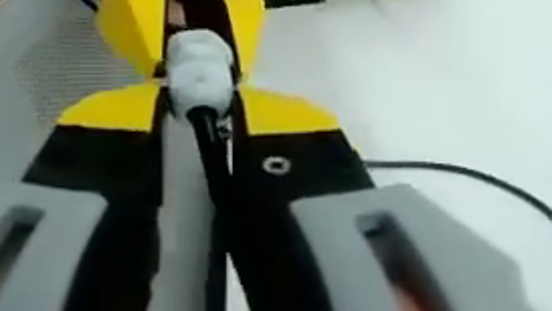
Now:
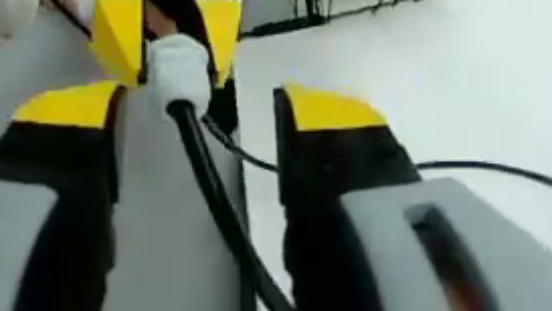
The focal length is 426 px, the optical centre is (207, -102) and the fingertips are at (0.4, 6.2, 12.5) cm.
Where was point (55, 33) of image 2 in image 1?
out of view
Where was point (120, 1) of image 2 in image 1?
out of view
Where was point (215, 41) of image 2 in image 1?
[239, 39]
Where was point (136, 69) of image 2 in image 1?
[156, 59]
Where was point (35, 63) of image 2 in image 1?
[28, 28]
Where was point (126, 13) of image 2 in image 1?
out of view
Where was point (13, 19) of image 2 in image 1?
out of view
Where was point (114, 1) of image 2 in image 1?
out of view
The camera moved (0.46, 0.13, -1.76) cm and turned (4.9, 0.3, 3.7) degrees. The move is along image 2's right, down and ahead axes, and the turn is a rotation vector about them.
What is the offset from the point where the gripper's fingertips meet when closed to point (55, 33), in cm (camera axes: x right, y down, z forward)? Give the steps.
Match in image 1: out of view, so can't triangulate
Estimated depth ≈ 30.2 cm
Right of the camera ≈ -11.7 cm
Down from the camera ≈ 10.4 cm
Offset = (right, down, depth) - fingertips = (-11.7, 10.4, 30.2) - (0.4, 6.2, 12.5) = (-12.1, 4.2, 17.7) cm
Between the fingers? no
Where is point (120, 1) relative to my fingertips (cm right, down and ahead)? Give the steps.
Match in image 1: out of view, so can't triangulate
Estimated depth ≈ 16.8 cm
Right of the camera ≈ -3.6 cm
Down from the camera ≈ 4.2 cm
Offset = (right, down, depth) - fingertips = (-3.6, 4.2, 16.8) - (0.4, 6.2, 12.5) = (-4.0, -2.0, 4.3) cm
Between the fingers? no
